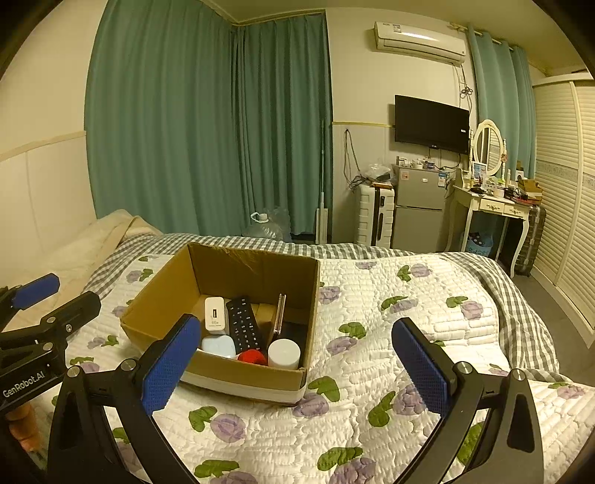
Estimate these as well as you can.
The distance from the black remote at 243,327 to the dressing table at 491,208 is 76 in.
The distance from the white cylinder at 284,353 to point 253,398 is 3 in.
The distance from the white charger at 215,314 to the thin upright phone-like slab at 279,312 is 4 in.
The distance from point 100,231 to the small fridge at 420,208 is 76 in.
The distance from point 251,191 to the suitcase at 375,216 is 50 in.
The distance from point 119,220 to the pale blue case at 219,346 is 29 in.
